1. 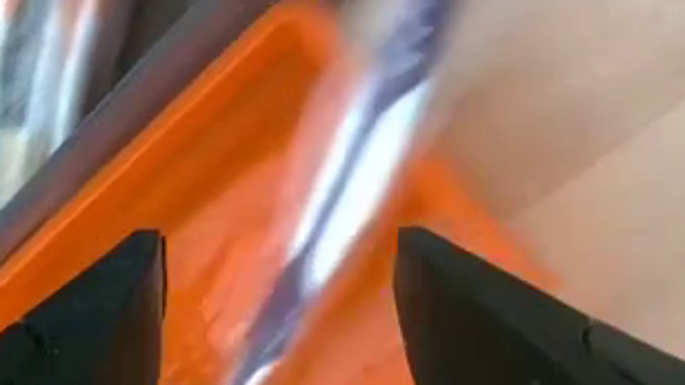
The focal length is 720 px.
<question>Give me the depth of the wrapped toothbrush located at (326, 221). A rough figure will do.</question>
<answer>approx. 159 mm</answer>
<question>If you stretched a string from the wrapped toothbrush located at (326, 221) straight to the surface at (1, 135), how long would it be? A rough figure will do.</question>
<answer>approx. 111 mm</answer>
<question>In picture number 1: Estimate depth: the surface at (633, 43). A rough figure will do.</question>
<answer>approx. 186 mm</answer>
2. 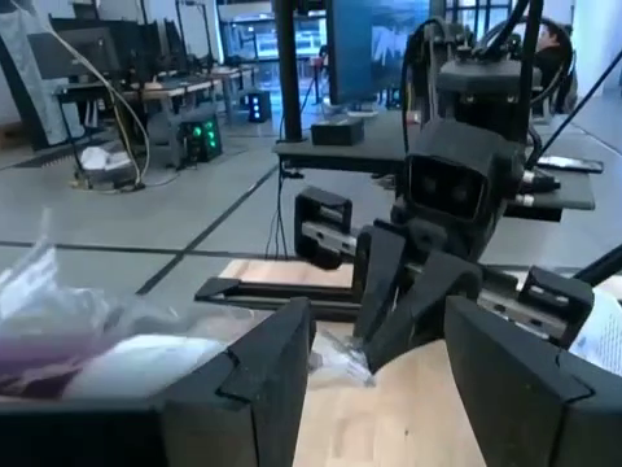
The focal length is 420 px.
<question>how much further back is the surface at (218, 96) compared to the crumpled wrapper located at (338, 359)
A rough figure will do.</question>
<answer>approx. 5346 mm</answer>
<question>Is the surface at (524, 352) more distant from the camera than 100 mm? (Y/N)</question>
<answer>N</answer>
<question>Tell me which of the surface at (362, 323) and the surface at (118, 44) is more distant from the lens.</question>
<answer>the surface at (118, 44)</answer>
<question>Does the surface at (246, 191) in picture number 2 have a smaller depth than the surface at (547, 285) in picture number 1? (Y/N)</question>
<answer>N</answer>
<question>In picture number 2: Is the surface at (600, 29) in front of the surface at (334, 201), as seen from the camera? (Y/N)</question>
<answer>N</answer>
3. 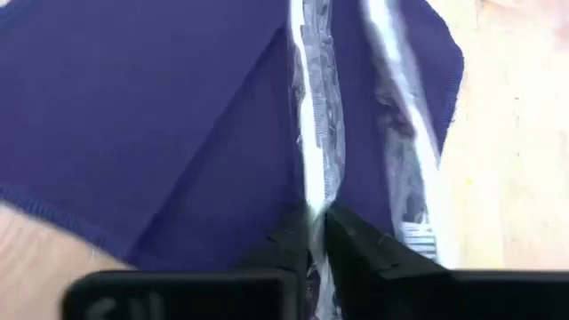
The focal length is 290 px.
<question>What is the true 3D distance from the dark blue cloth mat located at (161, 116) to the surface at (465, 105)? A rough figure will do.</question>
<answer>approx. 147 mm</answer>
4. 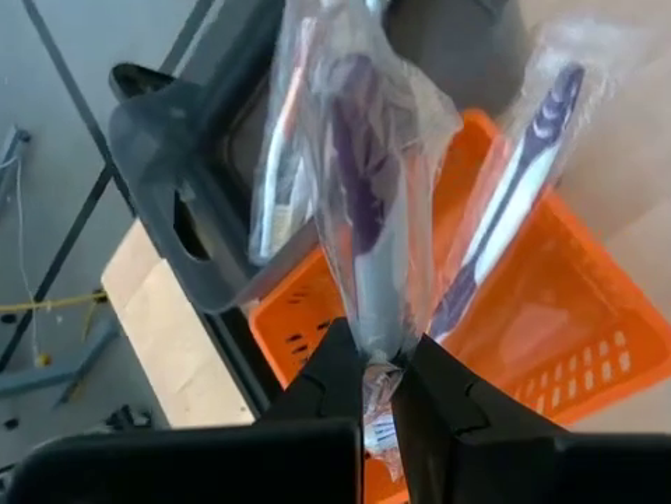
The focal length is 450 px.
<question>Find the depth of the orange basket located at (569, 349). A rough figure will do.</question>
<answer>approx. 201 mm</answer>
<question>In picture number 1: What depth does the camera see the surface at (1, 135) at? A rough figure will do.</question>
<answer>approx. 204 mm</answer>
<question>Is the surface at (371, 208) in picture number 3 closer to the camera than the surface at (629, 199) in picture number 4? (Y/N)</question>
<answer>Y</answer>
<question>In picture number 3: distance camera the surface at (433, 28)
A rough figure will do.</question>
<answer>approx. 161 mm</answer>
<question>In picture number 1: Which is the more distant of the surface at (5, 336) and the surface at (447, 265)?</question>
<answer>the surface at (447, 265)</answer>
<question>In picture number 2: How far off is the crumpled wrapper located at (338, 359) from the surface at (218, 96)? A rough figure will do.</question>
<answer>approx. 5778 mm</answer>
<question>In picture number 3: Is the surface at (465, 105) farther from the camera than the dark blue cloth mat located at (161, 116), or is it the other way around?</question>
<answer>the surface at (465, 105)</answer>
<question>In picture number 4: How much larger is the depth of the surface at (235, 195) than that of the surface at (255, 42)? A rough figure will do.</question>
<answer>approx. 45 mm</answer>
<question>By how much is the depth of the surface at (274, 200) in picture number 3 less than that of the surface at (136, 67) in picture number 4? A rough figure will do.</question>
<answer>210 mm</answer>
